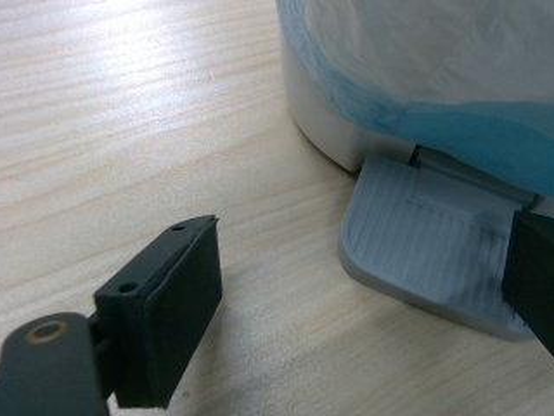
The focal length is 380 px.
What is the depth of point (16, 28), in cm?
15.7
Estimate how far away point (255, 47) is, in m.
0.17
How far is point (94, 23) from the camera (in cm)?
16.5
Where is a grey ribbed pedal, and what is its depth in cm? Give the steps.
Location: (428, 221)
Edge pixels: (424, 309), (476, 179)
Apparent span = sqrt((476 - 424)^2 + (309 - 179)^2) = 140 px
Real span: about 4.0 cm
Distance = focal length * real span / apparent span = 380 * 4.0 / 140 = 10.9 cm
